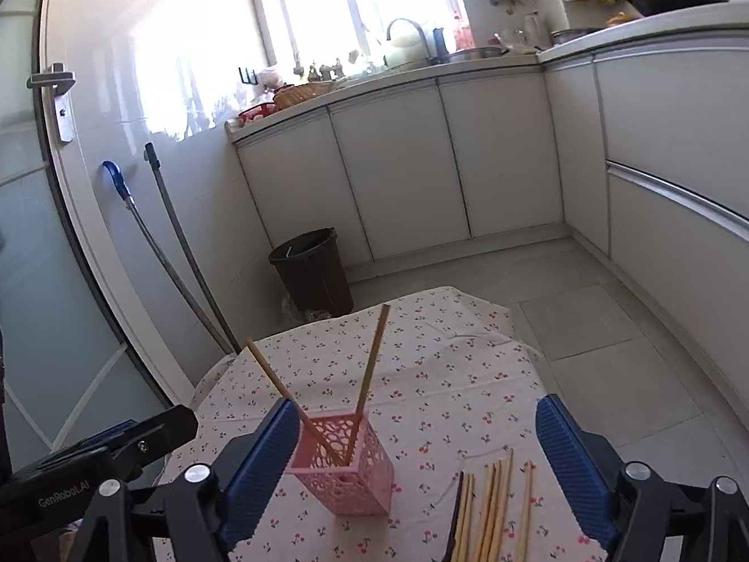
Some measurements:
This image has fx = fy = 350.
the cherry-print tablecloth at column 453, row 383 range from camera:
47.9 centimetres.
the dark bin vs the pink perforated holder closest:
The pink perforated holder.
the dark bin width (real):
22.0 centimetres.
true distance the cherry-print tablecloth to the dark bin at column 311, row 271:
77.3 centimetres.
